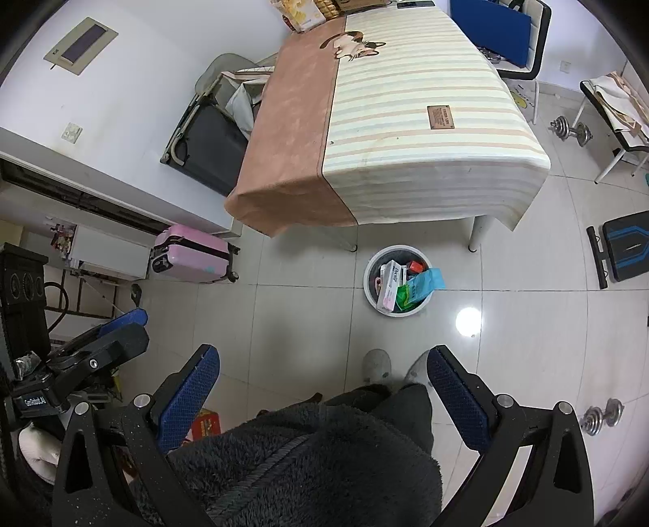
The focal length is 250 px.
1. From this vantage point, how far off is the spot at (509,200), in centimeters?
about 43.1 cm
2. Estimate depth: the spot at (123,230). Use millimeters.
about 1777 mm
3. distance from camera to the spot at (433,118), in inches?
about 15.5 in
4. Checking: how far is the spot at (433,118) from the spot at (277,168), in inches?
about 14.4 in
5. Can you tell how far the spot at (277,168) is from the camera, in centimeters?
about 54.6 cm
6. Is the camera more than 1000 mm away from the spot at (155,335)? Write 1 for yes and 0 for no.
1
